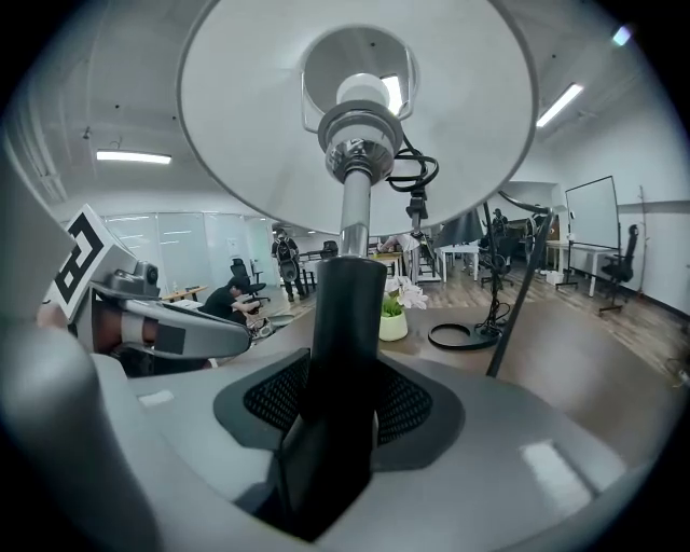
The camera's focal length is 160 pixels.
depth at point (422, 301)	47cm
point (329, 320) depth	8cm
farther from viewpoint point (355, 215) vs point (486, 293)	point (486, 293)
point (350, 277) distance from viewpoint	7cm
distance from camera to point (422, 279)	343cm
